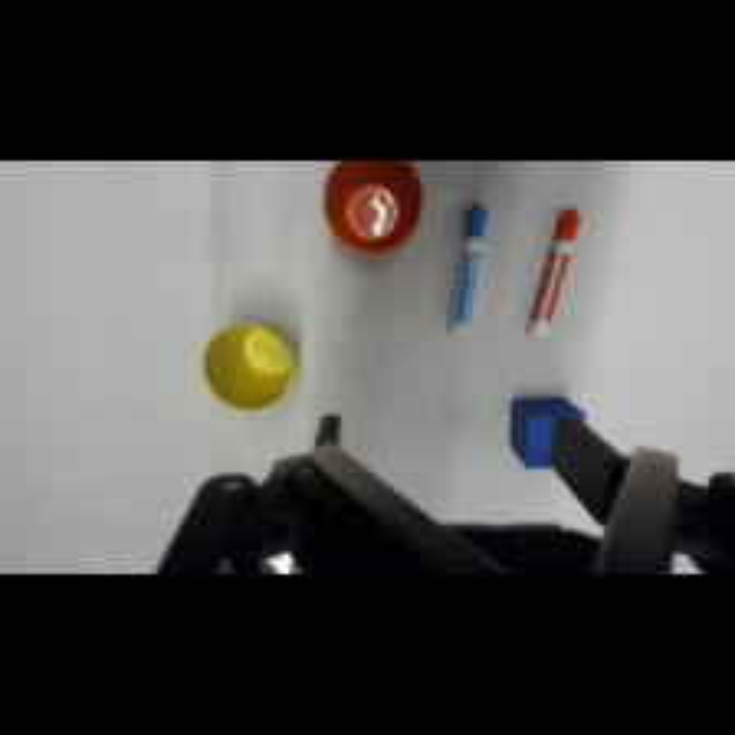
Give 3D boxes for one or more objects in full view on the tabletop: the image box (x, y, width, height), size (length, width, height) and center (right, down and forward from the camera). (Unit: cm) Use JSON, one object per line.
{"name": "blue cube", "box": [512, 397, 75, 72], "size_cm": [7.1, 5.5, 5.9], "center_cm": [18.4, 6.2, 40.7]}
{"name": "yellow cup", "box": [203, 325, 92, 88], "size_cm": [7.8, 6.5, 6.6], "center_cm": [-11.3, -0.4, 39.1]}

